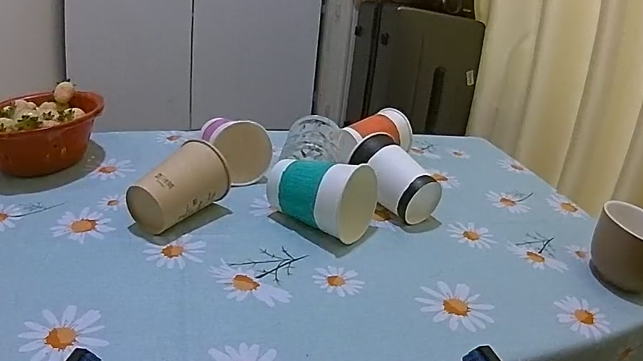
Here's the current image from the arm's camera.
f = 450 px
Query: Which way do you tap the teal-banded cup at (328,197), right or left in this view, to open the gap between it and the tan cup at (192,177)?
1) left 2) right
Result: 2
Query: If the camera had to dodge the tan cup at (192,177), which way should it dodge, right or left?
1) right 2) left
Result: 1
